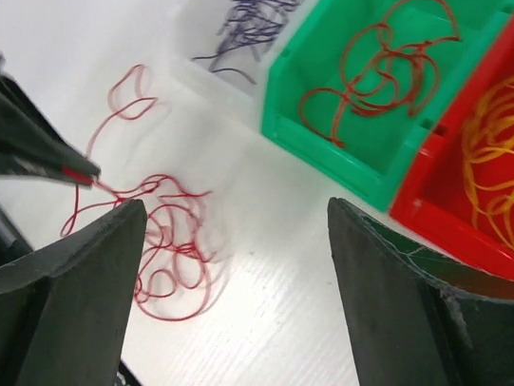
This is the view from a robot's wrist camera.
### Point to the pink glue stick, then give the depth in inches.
I can't see the pink glue stick here.

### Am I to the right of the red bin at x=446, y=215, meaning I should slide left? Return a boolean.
False

